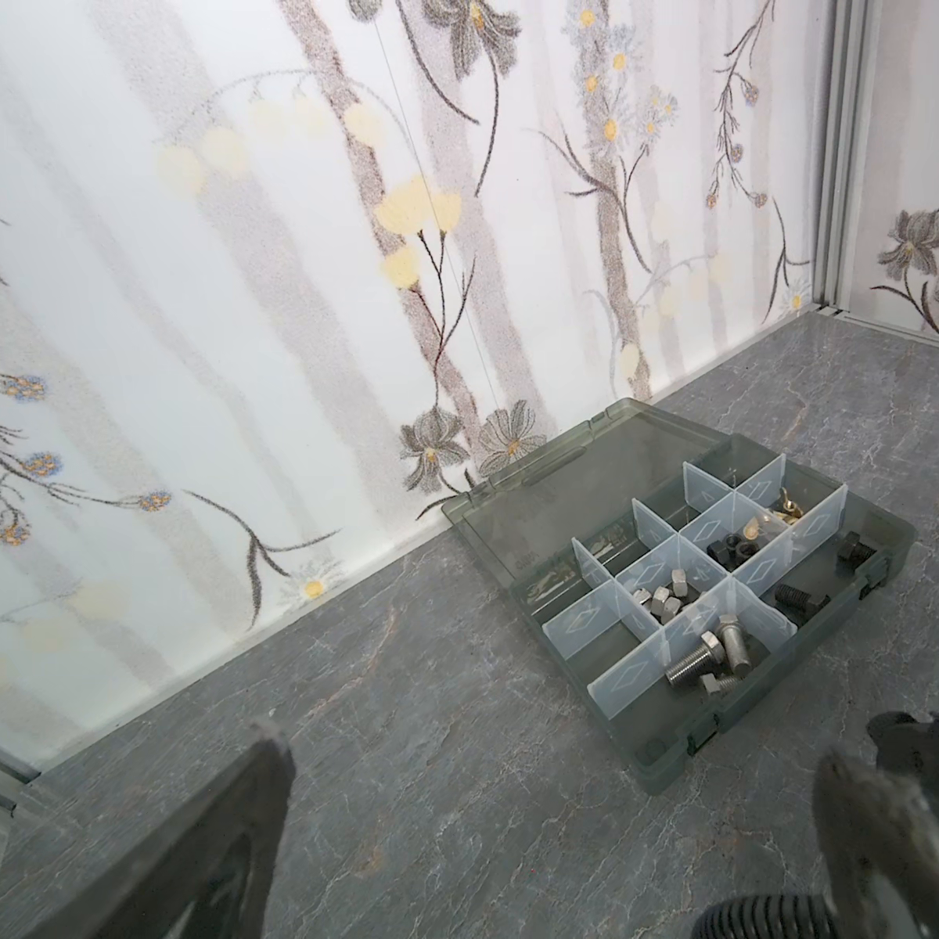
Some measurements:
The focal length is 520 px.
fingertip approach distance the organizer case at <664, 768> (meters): 0.156
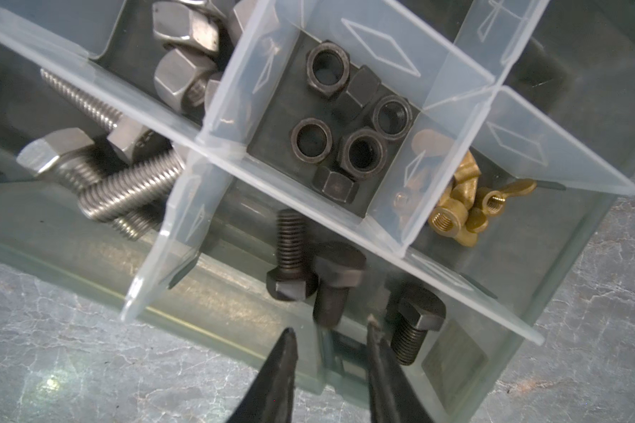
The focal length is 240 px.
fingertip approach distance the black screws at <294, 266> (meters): 0.034
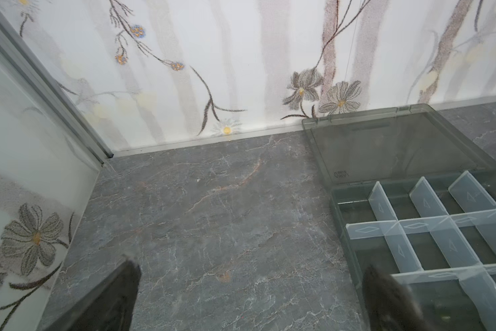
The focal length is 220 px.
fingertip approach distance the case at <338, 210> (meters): 0.204
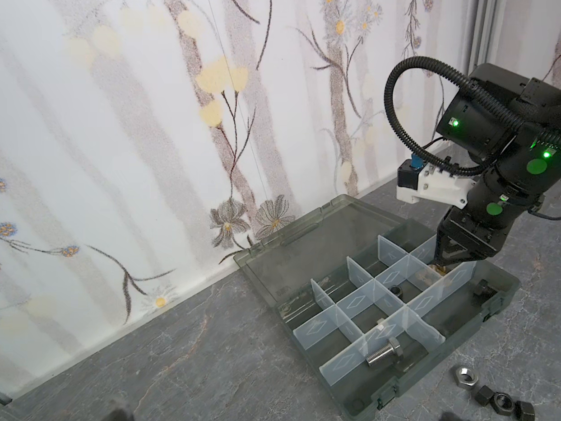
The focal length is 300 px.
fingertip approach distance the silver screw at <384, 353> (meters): 0.245
